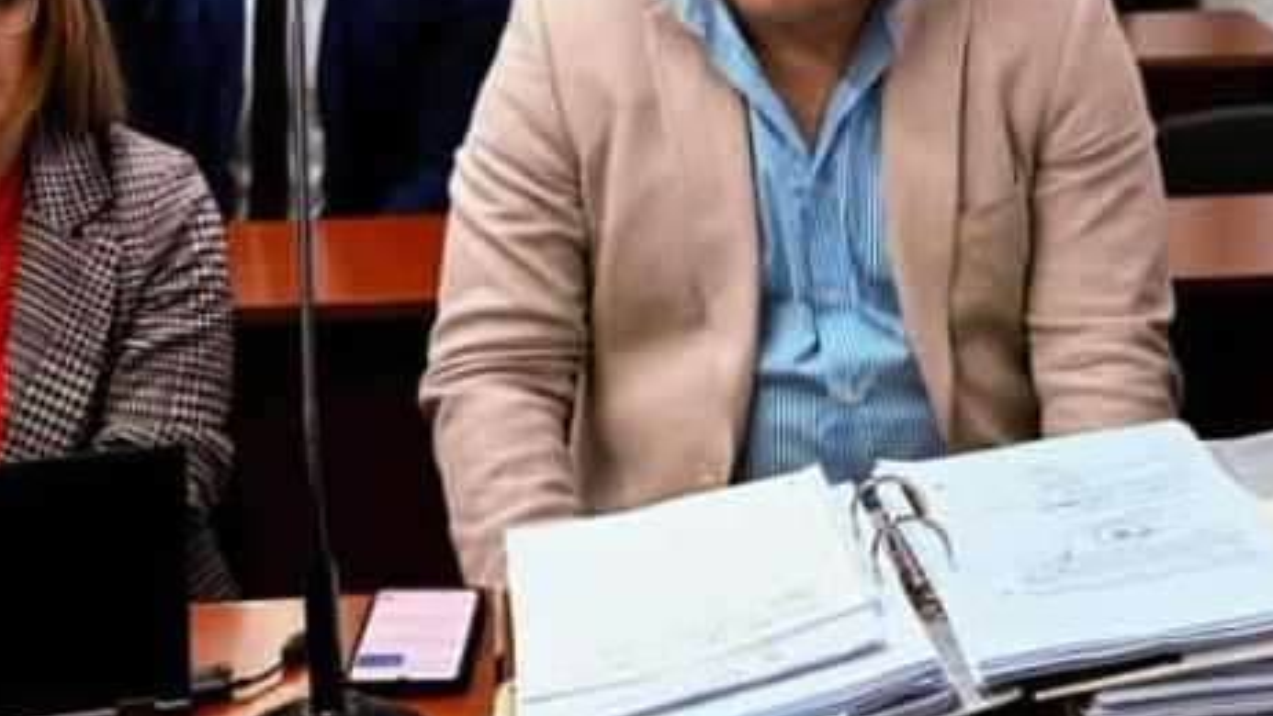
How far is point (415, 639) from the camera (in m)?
1.76
